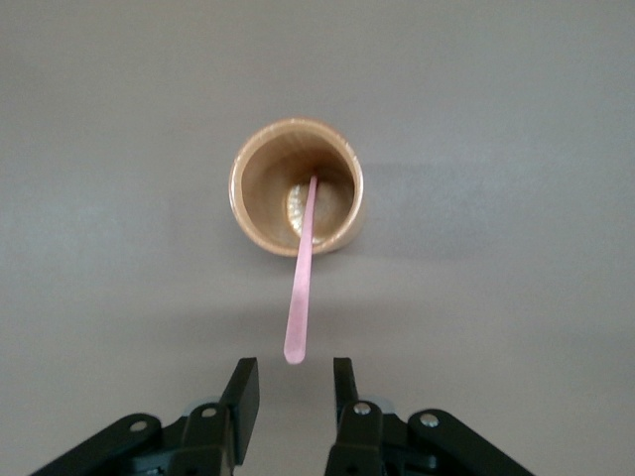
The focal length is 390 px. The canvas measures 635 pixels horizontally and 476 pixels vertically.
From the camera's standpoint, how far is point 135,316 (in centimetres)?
37.3

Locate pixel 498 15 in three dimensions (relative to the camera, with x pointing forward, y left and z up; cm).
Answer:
(32.6, -15.3, 19.3)

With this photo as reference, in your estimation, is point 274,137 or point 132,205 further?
point 132,205

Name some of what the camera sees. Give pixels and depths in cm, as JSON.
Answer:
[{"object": "cup", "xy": [297, 198], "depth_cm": 34.3}, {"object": "chopstick", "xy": [301, 279], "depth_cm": 19.4}]

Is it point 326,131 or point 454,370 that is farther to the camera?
point 454,370

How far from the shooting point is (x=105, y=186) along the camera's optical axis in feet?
1.24

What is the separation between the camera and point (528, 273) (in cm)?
32.1

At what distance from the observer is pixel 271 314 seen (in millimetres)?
353

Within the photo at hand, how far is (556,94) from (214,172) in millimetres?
306

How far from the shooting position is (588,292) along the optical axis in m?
0.31

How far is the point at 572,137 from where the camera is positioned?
0.32m

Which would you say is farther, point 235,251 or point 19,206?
point 19,206

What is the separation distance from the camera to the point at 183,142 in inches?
14.46

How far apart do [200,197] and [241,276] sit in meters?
0.08

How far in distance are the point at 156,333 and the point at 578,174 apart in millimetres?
404

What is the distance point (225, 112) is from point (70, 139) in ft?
0.54

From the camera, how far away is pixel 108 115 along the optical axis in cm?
37.9

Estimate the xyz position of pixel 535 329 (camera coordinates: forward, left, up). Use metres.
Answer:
(0.319, -0.180, -0.076)
